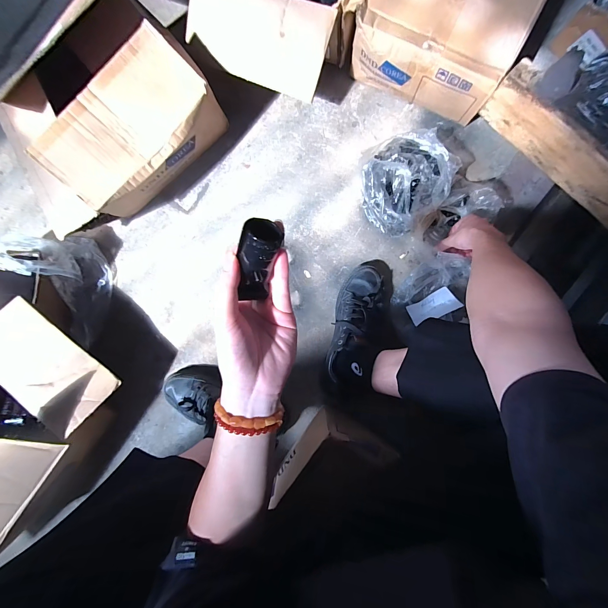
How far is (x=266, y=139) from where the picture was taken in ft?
2.164

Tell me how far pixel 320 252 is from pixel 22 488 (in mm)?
725

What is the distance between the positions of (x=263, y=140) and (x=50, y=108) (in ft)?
1.286

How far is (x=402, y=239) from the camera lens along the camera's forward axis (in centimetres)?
63.0

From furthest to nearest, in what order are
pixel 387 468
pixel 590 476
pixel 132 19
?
pixel 132 19
pixel 387 468
pixel 590 476

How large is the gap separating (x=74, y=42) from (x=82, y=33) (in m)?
0.021

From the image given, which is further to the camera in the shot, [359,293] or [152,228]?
[152,228]

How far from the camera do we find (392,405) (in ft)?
1.939

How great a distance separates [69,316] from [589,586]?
2.666ft

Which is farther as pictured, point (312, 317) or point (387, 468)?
point (312, 317)

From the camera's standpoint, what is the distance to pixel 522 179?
2.026ft

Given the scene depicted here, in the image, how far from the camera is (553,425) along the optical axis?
0.192 meters

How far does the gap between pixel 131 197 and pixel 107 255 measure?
17.0 cm

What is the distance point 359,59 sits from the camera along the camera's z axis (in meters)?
0.596

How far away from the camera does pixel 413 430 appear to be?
0.512 meters

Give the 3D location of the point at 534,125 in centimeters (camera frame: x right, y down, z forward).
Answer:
(38.0, -29.4, 49.3)

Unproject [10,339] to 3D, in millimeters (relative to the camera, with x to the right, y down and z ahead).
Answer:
(-552, 67, 563)

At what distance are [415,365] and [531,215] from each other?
45.0cm

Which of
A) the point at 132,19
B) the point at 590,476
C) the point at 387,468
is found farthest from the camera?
the point at 132,19

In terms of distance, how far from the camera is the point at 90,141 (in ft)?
1.743

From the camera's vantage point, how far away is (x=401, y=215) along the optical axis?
560mm

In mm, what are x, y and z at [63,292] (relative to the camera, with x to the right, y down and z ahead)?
(-502, -24, 625)

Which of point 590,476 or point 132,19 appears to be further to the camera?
point 132,19
